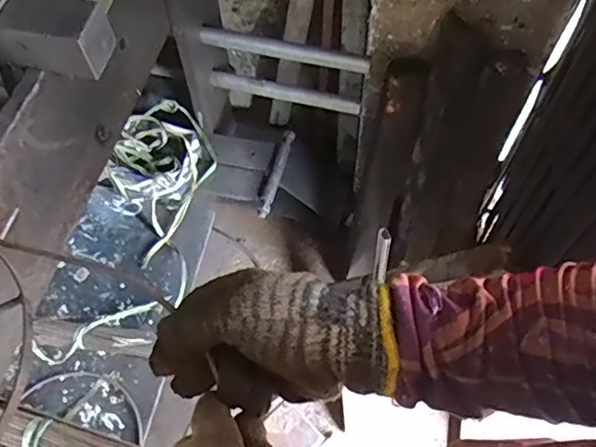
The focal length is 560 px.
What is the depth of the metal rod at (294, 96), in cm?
92.1
